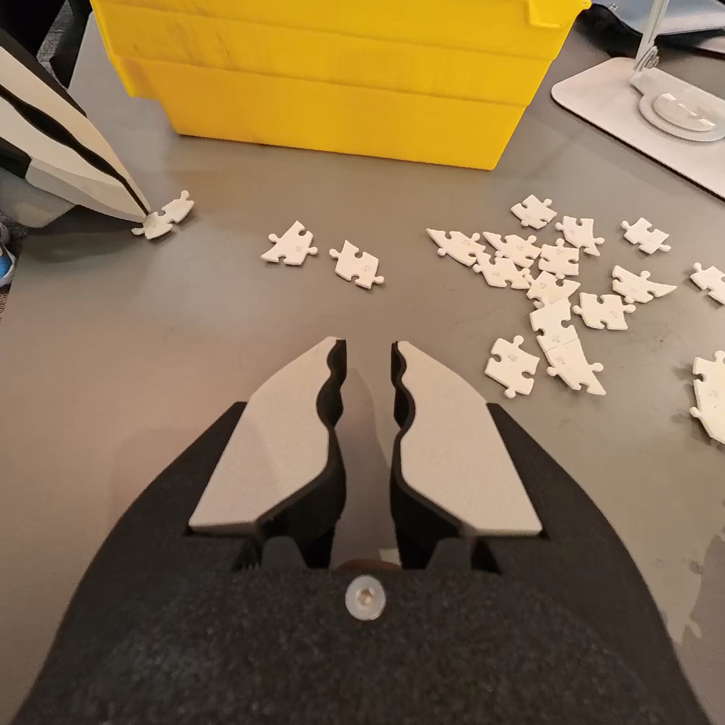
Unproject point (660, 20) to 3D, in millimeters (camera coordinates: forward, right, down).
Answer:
(304, 275, -316)

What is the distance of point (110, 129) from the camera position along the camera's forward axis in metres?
0.27

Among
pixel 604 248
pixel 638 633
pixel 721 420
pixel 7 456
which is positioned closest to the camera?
pixel 638 633

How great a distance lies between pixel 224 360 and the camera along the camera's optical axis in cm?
18.4

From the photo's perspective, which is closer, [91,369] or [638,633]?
[638,633]

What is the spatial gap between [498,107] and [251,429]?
275 millimetres

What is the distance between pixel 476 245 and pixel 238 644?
0.25m

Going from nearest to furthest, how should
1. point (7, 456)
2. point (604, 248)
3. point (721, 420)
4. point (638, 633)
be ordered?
point (638, 633)
point (7, 456)
point (721, 420)
point (604, 248)

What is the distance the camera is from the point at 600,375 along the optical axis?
0.631 ft

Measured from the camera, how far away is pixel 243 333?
19.3 cm

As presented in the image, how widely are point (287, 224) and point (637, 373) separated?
24.7 cm

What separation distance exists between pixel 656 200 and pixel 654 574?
290 millimetres

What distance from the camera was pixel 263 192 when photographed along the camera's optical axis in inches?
9.88

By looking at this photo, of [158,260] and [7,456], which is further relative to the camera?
[158,260]

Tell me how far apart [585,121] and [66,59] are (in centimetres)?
98.5

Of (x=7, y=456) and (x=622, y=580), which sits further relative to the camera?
(x=7, y=456)

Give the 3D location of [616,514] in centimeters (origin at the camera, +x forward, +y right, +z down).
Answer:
(15.6, 12.5, 7.5)

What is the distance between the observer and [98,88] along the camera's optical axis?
0.30 meters

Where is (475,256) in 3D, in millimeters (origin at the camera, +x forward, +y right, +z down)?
(230, 79, -74)

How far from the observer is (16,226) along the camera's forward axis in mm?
1091

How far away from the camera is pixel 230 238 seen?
227 mm

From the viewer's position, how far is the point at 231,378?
179mm
